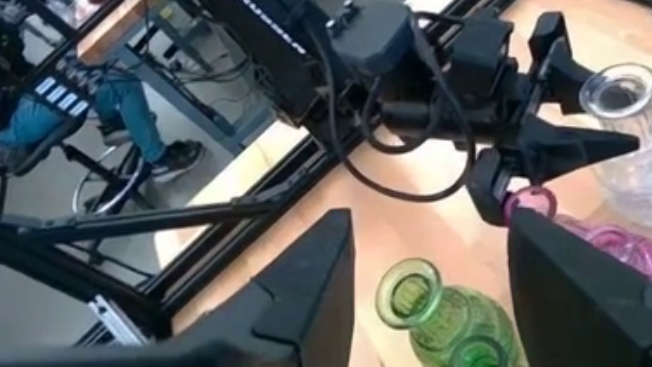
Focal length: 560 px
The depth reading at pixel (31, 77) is 193.5 cm.
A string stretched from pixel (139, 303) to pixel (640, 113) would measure 65.7 cm.
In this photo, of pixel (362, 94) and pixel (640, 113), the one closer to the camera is pixel (640, 113).
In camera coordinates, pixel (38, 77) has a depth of 192.3 cm.
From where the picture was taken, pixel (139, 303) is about 78.1 cm away.
